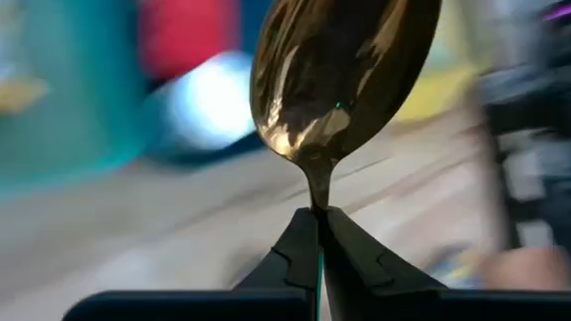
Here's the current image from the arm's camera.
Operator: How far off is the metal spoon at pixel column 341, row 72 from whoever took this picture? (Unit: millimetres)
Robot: 102 mm
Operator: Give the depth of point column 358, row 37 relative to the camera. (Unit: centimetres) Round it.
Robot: 10 cm
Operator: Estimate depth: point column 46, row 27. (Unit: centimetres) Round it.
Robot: 22 cm
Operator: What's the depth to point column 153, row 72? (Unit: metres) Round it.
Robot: 0.20 m
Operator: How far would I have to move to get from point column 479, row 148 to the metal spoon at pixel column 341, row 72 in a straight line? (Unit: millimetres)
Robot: 561 mm
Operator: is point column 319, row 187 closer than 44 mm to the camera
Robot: no
